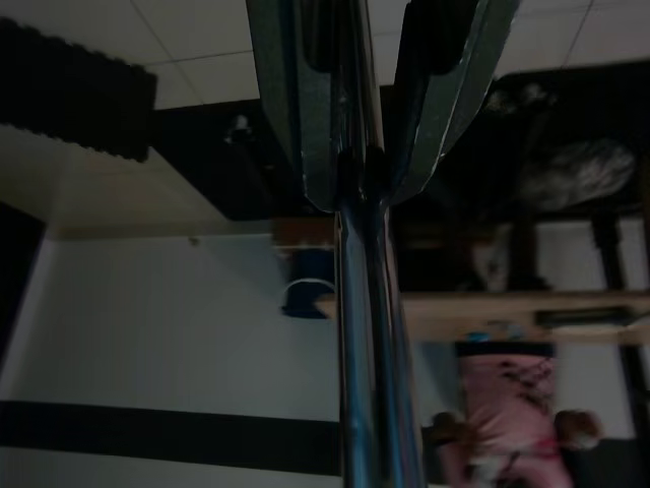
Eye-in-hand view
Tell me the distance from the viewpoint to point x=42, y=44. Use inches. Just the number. 38.0
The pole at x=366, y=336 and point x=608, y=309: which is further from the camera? point x=608, y=309
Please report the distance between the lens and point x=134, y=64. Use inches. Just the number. 40.2
